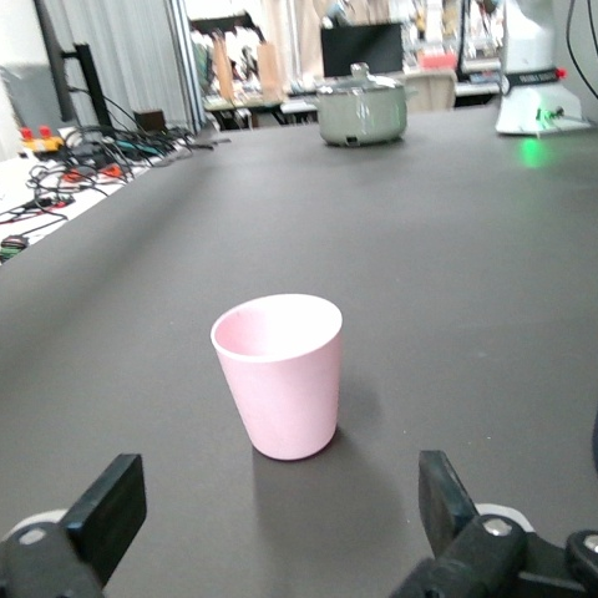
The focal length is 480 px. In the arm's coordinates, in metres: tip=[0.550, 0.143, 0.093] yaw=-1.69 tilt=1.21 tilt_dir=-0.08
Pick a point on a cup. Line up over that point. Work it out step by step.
Cup: pixel (277, 343)
Spot straight below the gripper: below the image
Gap right in the image ≈ -0.018 m
Gap up in the image ≈ 0.154 m
Image right, in the arm's axes = (cos(yaw), sin(yaw)) = (cos(-1.69), sin(-1.69)) = (-0.119, -0.993)
Image up, in the arm's axes = (-sin(yaw), cos(yaw)) = (0.993, -0.119)
Move = gap right * image right + gap up * image up = -0.018 * (-0.119, -0.993) + 0.154 * (0.993, -0.119) = (0.155, 0.000) m
Target = tip + move = (0.550, 0.143) + (0.155, 0.000) = (0.705, 0.143) m
Distance to move = sqrt(0.155^2 + 0.000^2) = 0.155 m
Lined up to begin with (within 0.02 m)? 0.155 >= 0.02, so no
